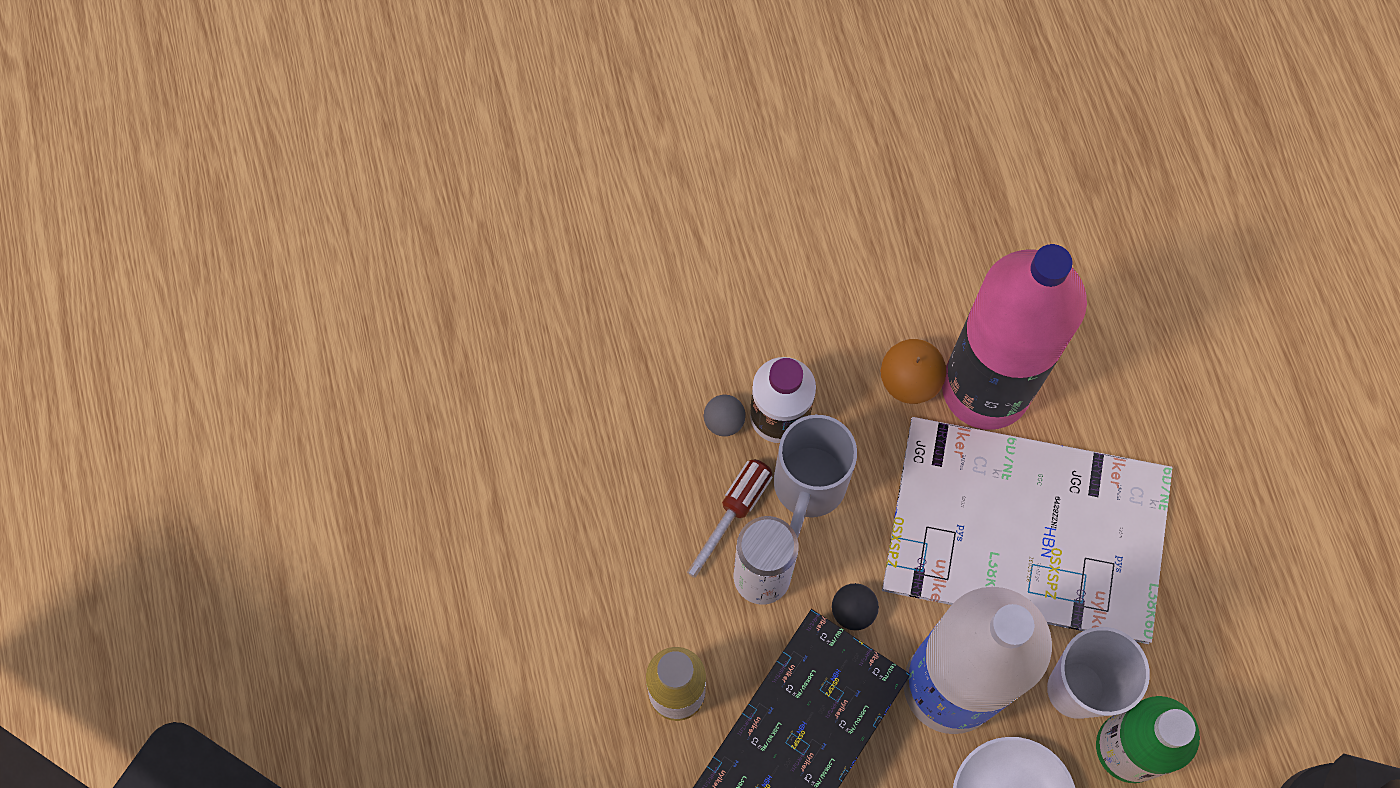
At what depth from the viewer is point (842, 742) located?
1426mm

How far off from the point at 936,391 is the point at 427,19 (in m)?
0.66

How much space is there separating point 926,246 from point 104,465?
2.700 feet

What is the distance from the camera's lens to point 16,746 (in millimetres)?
1348

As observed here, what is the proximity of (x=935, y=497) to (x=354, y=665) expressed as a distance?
22.03 inches

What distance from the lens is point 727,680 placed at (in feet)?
4.95

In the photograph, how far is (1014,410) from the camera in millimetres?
1533

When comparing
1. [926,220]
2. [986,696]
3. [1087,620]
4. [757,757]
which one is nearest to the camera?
[986,696]

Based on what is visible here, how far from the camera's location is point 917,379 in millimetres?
1543

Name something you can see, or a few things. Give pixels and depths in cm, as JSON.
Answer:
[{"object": "can", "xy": [765, 559], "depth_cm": 140.7}, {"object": "ball", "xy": [724, 415], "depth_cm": 154.7}]

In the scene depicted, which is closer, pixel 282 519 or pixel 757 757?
pixel 757 757

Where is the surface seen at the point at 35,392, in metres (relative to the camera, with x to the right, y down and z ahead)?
(-0.641, -0.001, 1.593)

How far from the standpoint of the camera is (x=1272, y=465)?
1.57 meters

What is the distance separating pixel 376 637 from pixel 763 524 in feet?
1.26

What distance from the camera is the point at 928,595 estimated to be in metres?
1.52

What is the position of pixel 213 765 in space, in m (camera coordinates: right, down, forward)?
(-0.434, 0.331, 1.474)

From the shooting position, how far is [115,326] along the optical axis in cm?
161.5

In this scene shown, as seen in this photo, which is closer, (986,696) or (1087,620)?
(986,696)
